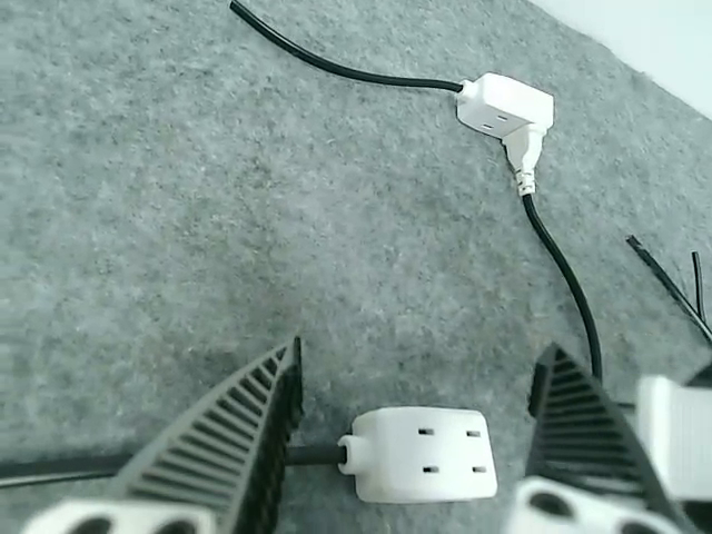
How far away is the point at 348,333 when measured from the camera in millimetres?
195

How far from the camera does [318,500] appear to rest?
0.16m

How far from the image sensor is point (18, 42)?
17.7 cm

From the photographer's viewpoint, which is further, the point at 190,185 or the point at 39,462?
the point at 190,185

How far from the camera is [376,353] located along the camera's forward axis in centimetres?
19.7

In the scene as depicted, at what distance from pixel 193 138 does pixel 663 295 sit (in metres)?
0.30

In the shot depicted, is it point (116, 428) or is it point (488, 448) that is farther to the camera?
point (488, 448)

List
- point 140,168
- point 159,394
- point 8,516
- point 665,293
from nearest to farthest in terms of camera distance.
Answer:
point 8,516 → point 159,394 → point 140,168 → point 665,293

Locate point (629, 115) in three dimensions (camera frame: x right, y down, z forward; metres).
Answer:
(0.228, -0.127, 0.416)

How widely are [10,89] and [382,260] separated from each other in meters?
0.15

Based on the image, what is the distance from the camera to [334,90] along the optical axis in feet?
0.82

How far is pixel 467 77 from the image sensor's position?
12.44 inches

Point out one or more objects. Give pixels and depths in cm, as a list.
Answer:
- white outlet socket [418,454]: 16.6 cm

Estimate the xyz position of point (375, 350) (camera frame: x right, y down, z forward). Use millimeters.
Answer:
(9, 32, 197)

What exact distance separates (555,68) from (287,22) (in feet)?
0.76

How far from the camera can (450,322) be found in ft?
0.73

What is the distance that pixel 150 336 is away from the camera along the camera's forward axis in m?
0.16

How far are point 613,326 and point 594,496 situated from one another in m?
0.24
